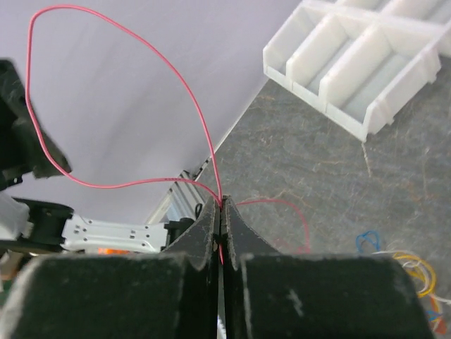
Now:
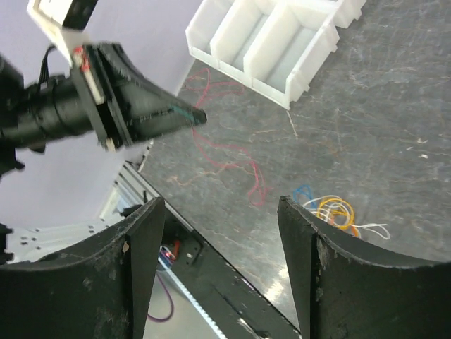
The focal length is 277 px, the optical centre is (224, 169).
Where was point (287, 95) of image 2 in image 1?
[365, 126]
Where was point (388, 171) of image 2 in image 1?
out of view
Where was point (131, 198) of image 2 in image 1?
[182, 209]
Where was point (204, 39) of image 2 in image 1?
[281, 59]
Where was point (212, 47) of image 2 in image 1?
[288, 68]
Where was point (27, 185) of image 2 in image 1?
[92, 178]
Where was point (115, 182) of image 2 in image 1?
[170, 189]
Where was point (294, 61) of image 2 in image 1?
[378, 89]
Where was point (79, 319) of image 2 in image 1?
on the gripper
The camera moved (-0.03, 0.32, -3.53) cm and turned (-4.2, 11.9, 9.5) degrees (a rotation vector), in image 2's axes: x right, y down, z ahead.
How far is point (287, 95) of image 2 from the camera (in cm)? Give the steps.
Match in image 1: (365, 126)
Lens distortion: small
Corrected for the turn = (365, 126) rotated by (4.2, -11.9, -9.5) degrees = (291, 92)
Parallax in x = 291 - 287 = 4 px, too small to triangulate
Depth ≈ 52.2 cm
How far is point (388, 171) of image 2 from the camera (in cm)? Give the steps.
Match in image 1: out of view, so can't triangulate
Depth ≈ 44.2 cm
